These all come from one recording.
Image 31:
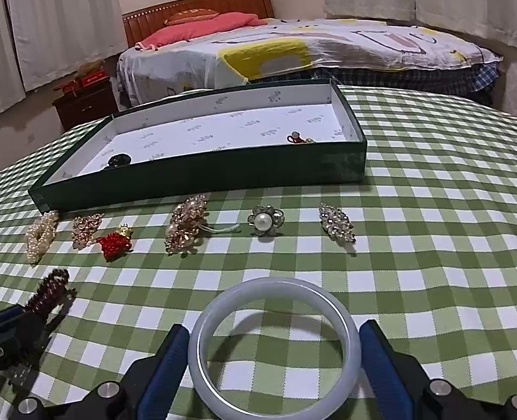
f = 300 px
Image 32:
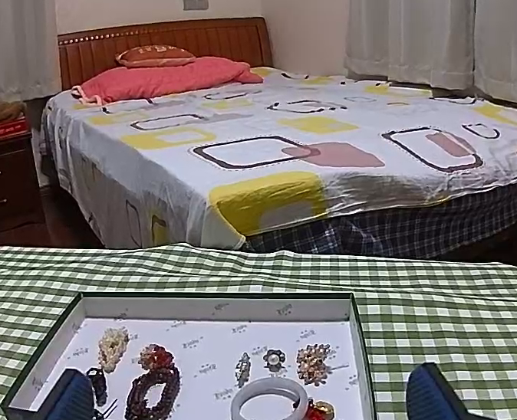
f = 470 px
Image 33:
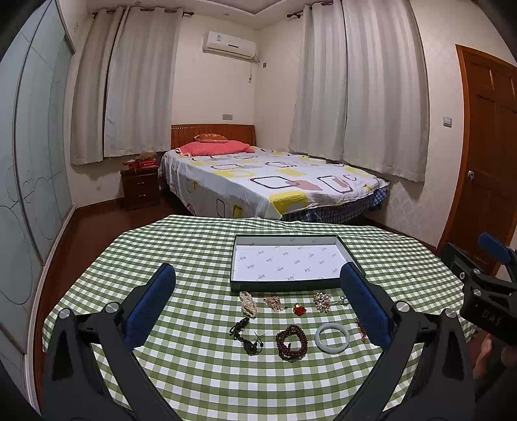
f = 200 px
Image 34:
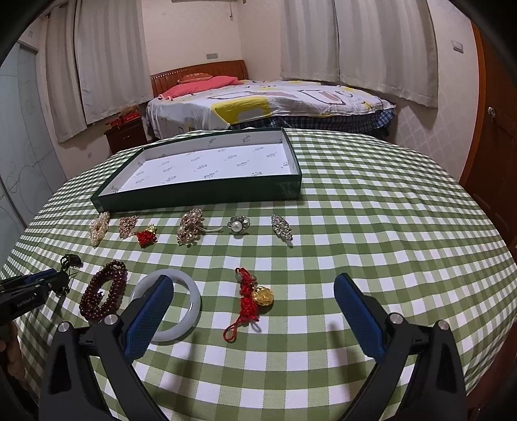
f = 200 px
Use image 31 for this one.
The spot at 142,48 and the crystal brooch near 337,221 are 231.5 centimetres apart.
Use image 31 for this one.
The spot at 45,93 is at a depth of 190.1 centimetres.
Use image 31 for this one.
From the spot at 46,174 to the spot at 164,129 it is 17.1 centimetres.
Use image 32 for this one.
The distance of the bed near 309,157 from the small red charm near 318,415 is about 64.2 centimetres.
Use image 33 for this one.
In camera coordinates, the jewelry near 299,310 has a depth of 36.2 centimetres.
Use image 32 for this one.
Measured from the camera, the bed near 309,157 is 94.9 centimetres away.
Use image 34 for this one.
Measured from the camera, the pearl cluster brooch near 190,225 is 21.0 centimetres away.
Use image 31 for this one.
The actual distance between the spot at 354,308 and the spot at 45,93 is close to 273.2 centimetres.
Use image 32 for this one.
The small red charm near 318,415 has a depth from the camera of 37.4 centimetres.
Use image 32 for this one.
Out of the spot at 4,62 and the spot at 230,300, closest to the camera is the spot at 230,300.
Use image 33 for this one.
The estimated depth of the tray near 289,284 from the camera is 41.5 centimetres.
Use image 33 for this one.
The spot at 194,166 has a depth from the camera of 153.1 centimetres.
